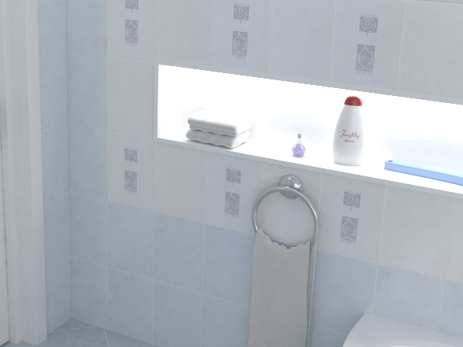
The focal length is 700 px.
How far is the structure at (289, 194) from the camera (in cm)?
277.9
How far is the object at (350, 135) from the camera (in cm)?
272.7
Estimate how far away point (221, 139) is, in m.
2.940
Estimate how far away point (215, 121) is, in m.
2.923
